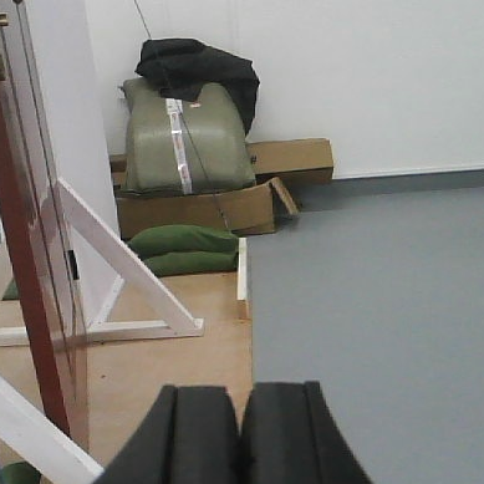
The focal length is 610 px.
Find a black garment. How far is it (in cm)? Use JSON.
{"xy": [176, 64], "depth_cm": 294.0}
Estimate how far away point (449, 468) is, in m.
1.407
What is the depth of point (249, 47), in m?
3.202
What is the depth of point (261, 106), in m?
3.314
